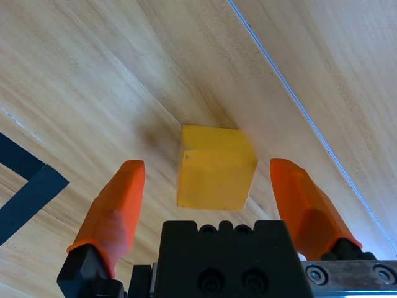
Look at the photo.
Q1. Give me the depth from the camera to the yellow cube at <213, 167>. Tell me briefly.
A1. Approximately 0.128 meters.

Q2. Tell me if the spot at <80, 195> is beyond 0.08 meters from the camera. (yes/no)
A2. yes

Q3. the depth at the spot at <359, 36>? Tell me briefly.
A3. 0.140 meters, roughly.

